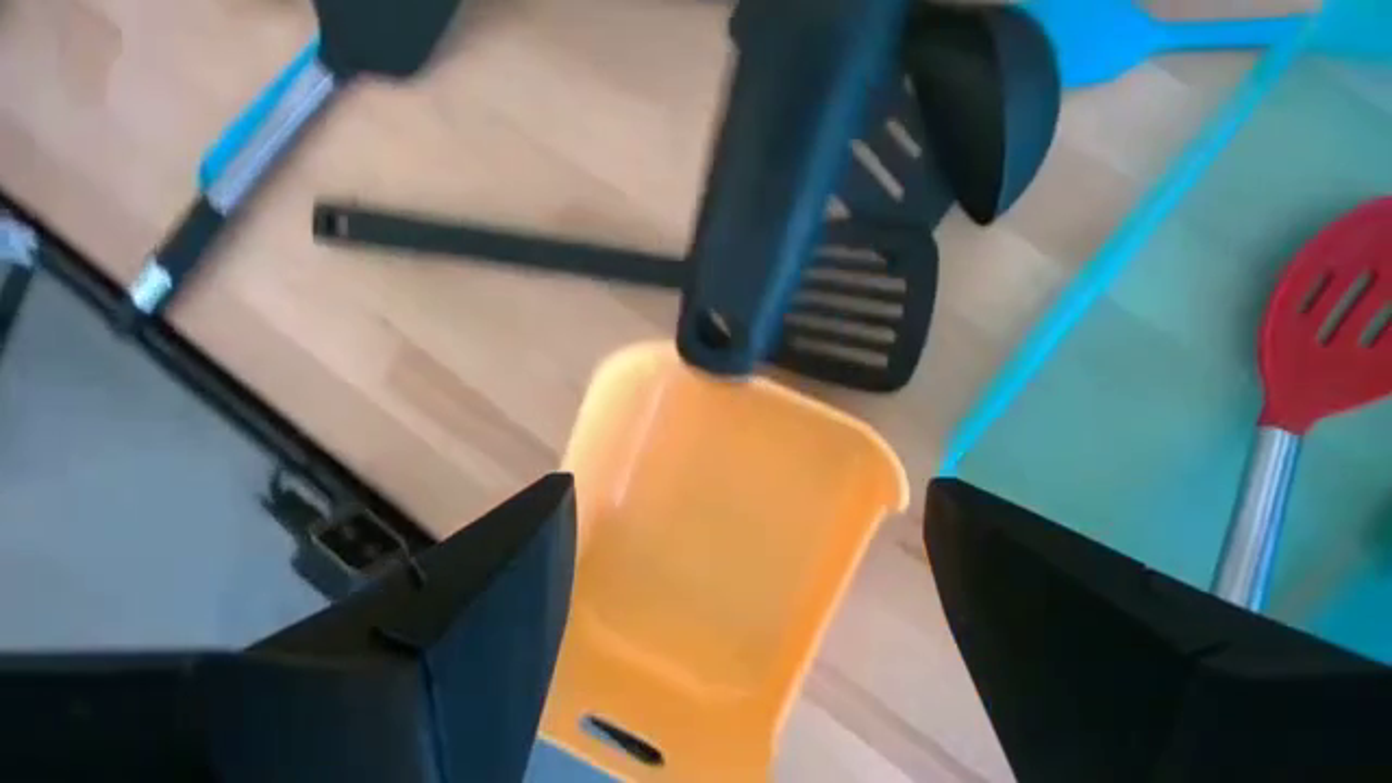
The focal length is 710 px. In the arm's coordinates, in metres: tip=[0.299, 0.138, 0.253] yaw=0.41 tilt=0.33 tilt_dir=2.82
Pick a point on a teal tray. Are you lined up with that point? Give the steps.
Teal tray: at (1088, 370)
Where the gripper would land: (840, 359)
Error right in the picture ≈ 0.118 m
Error up in the picture ≈ -0.005 m
Picture right, in the arm's axes = (cos(yaw), sin(yaw)) = (cos(0.41), sin(0.41)) = (0.917, 0.399)
Picture up, in the arm's axes = (-sin(yaw), cos(yaw)) = (-0.399, 0.917)
Move = error right × picture right + error up × picture up = 0.118 × (0.917, 0.399) + (-0.005) × (-0.399, 0.917) = (0.110, 0.042) m
Target = tip + move = (0.299, 0.138) + (0.110, 0.042) = (0.409, 0.180) m
Distance to move = √(0.110² + 0.042²) = 0.118 m
Lined up (within 0.02 m)? 0.118 ≥ 0.02, so no
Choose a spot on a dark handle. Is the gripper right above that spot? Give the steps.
Dark handle: at (773, 183)
Where the gripper would land: (840, 359)
Error right in the picture ≈ -0.007 m
Error up in the picture ≈ 0.056 m
Picture right, in the arm's axes = (cos(yaw), sin(yaw)) = (cos(0.41), sin(0.41)) = (0.917, 0.399)
Picture up, in the arm's axes = (-sin(yaw), cos(yaw)) = (-0.399, 0.917)
Move = error right × picture right + error up × picture up = -0.007 × (0.917, 0.399) + 0.056 × (-0.399, 0.917) = (-0.029, 0.049) m
Target = tip + move = (0.299, 0.138) + (-0.029, 0.049) = (0.270, 0.187) m
Distance to move = √((-0.029)² + 0.049²) = 0.057 m
Lined up (within 0.02 m)? 0.057 ≥ 0.02, so no
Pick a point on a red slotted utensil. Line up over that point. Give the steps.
Red slotted utensil: at (1316, 351)
Where the gripper would land: (840, 359)
Error right in the picture ≈ 0.208 m
Error up in the picture ≈ 0.007 m
Picture right, in the arm's axes = (cos(yaw), sin(yaw)) = (cos(0.41), sin(0.41)) = (0.917, 0.399)
Picture up, in the arm's axes = (-sin(yaw), cos(yaw)) = (-0.399, 0.917)
Move = error right × picture right + error up × picture up = 0.208 × (0.917, 0.399) + 0.007 × (-0.399, 0.917) = (0.188, 0.089) m
Target = tip + move = (0.299, 0.138) + (0.188, 0.089) = (0.487, 0.227) m
Distance to move = √(0.188² + 0.089²) = 0.208 m
Lined up to begin with (within 0.02 m)? 0.208 ≥ 0.02, so no
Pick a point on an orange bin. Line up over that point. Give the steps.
Orange bin: at (718, 547)
Where the gripper would land: (840, 359)
Error right in the picture ≈ -0.063 m
Error up in the picture ≈ -0.108 m
Picture right, in the arm's axes = (cos(yaw), sin(yaw)) = (cos(0.41), sin(0.41)) = (0.917, 0.399)
Picture up, in the arm's axes = (-sin(yaw), cos(yaw)) = (-0.399, 0.917)
Move = error right × picture right + error up × picture up = -0.063 × (0.917, 0.399) + (-0.108) × (-0.399, 0.917) = (-0.015, -0.124) m
Target = tip + move = (0.299, 0.138) + (-0.015, -0.124) = (0.284, 0.014) m
Distance to move = √((-0.015)² + (-0.124)²) = 0.125 m
Lined up to begin with (within 0.02 m)? 0.125 ≥ 0.02, so no
